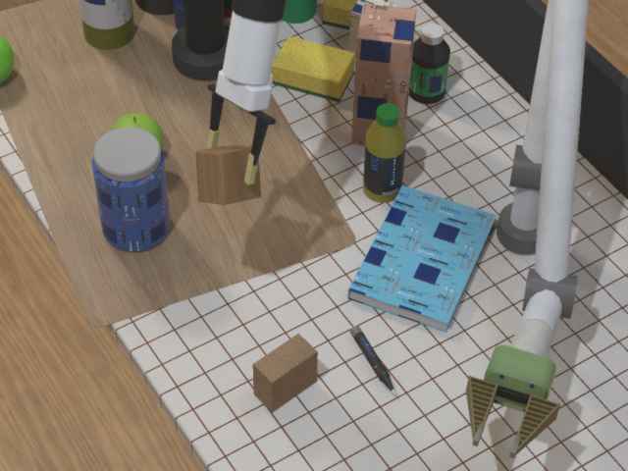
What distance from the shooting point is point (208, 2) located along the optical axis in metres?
1.98

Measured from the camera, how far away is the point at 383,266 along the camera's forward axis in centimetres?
182.6

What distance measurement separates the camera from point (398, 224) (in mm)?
1873

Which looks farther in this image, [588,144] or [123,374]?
[123,374]

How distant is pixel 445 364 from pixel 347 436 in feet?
0.52

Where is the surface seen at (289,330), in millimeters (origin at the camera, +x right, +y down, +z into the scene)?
(-30, 117, 1782)

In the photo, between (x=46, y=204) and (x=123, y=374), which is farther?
(x=123, y=374)

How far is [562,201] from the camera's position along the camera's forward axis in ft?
5.50

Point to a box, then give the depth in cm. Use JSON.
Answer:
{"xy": [382, 65], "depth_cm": 187.0}

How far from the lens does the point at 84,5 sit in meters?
2.05

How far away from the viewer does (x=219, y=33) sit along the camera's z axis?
2.04 metres

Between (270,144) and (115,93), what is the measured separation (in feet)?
0.80

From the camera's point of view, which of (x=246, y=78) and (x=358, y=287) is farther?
(x=358, y=287)

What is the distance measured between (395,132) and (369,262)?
0.555ft

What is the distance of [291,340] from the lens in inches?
66.70

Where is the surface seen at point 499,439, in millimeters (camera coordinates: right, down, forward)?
(218, 239, 1684)

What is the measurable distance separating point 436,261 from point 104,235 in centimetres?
43.0

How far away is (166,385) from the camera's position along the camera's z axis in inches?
67.97
